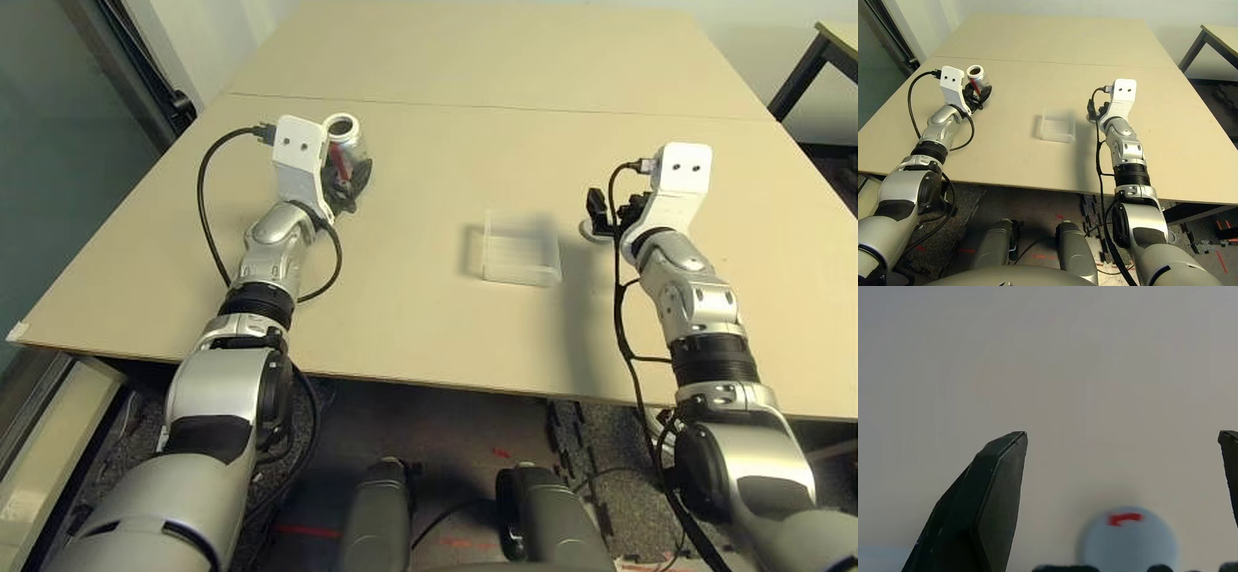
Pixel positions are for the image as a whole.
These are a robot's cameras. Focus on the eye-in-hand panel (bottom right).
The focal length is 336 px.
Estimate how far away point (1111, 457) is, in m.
0.208
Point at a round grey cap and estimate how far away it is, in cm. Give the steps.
Pixel: (1128, 540)
Endpoints: (1078, 543), (1176, 543)
Size in pixels = 1176 − 1078 = 98 px
Actual size ≈ 5.0 cm
Depth = focal length × actual size ÷ size in pixels = 336 × 5.0 ÷ 98 = 17.1 cm
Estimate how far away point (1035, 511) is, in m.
0.187
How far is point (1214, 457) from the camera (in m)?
0.203
